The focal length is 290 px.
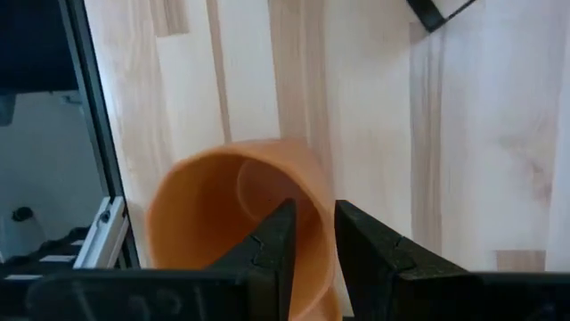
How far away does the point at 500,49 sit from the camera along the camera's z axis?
168 mm

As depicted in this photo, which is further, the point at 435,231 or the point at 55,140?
the point at 55,140

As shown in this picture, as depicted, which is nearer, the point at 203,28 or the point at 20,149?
the point at 203,28

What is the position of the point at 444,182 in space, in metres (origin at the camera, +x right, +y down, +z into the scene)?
(0.103, 0.013, 0.188)

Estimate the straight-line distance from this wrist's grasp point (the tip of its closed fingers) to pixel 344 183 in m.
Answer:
0.10

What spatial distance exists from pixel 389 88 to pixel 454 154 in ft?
0.19

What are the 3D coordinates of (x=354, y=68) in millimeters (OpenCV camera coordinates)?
(44, -61, 186)

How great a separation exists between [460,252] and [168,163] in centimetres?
22.0

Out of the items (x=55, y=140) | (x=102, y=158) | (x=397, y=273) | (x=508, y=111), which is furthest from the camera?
(x=55, y=140)

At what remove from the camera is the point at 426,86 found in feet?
0.59

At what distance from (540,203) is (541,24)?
0.347 feet

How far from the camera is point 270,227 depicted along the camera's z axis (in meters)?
0.08

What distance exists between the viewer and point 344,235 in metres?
0.09

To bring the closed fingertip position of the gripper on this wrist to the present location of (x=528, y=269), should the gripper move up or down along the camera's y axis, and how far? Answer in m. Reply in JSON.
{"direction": "down", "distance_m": 0.051}

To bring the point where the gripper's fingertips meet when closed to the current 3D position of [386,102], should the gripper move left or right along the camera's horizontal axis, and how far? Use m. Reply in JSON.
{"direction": "right", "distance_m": 0.054}

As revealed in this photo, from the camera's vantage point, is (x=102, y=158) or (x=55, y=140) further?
(x=55, y=140)

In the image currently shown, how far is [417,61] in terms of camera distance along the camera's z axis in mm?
178

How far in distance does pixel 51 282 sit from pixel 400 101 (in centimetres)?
18.9

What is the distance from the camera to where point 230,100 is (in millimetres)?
206

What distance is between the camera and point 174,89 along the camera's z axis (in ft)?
0.70

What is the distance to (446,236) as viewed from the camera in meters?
0.19

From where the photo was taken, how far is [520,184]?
0.586ft

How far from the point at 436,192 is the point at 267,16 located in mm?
161

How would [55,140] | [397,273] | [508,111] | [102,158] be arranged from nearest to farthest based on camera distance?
[397,273]
[508,111]
[102,158]
[55,140]

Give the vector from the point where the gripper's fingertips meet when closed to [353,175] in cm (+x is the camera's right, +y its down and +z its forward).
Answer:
(3.5, -1.0, 9.0)

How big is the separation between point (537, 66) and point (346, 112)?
0.364 feet

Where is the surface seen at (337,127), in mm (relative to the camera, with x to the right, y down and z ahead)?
(35, -24, 195)
